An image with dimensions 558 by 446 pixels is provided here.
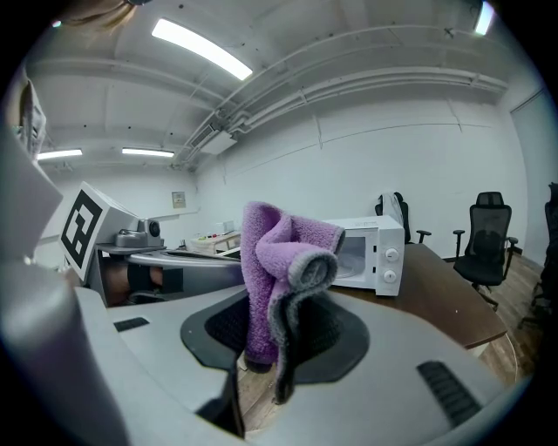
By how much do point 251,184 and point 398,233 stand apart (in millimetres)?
2891

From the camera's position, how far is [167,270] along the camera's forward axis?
0.260 feet

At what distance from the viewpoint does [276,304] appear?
67 millimetres

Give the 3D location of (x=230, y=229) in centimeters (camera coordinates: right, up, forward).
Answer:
(-109.6, -17.2, 284.5)

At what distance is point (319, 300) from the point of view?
7.2 centimetres

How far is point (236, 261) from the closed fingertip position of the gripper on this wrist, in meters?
0.04

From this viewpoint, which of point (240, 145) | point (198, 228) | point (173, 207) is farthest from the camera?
point (198, 228)

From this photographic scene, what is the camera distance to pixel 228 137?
249.6cm

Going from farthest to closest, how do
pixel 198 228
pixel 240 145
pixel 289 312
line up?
1. pixel 198 228
2. pixel 240 145
3. pixel 289 312

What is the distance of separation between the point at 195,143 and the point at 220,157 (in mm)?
921

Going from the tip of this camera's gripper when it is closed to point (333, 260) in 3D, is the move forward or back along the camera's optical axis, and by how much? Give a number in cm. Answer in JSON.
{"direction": "back", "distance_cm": 4.1}

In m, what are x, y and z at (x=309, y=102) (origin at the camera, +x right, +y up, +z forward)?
(0.465, 1.899, 1.647)

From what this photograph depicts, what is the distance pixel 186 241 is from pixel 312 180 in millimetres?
4287

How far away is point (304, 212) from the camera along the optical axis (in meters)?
2.34

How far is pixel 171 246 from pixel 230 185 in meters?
2.73

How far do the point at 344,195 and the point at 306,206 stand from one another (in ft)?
2.23

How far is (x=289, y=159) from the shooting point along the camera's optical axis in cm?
235.3

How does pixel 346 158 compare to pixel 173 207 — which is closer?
pixel 346 158

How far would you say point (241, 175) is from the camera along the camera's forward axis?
119.31 inches

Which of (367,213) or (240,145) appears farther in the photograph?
(240,145)

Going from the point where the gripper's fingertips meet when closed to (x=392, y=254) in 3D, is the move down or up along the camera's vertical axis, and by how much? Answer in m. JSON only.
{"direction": "down", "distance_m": 0.049}

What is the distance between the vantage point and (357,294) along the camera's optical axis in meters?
0.43

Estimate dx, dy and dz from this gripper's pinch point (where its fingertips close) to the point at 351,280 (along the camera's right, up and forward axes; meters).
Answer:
(0.291, -0.181, 0.353)

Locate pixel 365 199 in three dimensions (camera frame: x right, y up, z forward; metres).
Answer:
(1.309, 0.348, 1.793)

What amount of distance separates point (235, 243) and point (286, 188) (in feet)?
6.66

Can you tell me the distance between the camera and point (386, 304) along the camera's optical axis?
33.6cm
